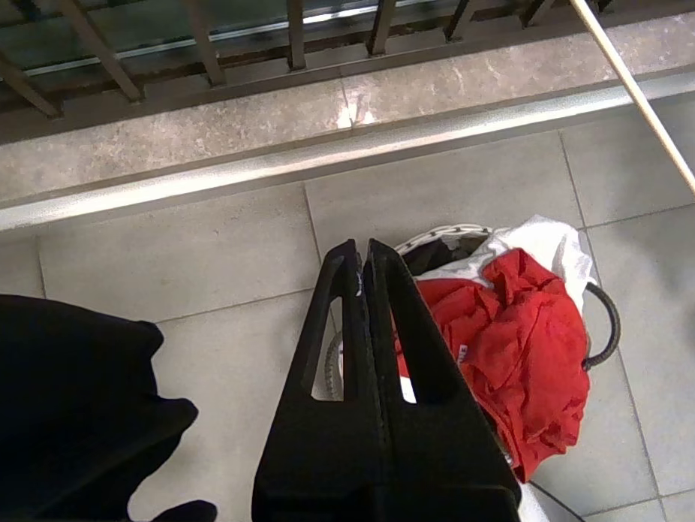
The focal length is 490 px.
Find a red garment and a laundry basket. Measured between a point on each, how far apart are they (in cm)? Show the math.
Red garment: at (512, 325), depth ≈ 67.2 cm
Laundry basket: at (465, 231), depth ≈ 77.5 cm
Offset in the image plane ≈ 14.3 cm
Depth offset = 77.5 - 67.2 = 10.3 cm
Distance = √(offset in the image plane² + depth offset²) = √(14.3² + 10.3²) = 17.6 cm
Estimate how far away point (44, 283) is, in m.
1.06
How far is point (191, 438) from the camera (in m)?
1.04
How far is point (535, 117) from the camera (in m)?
1.04
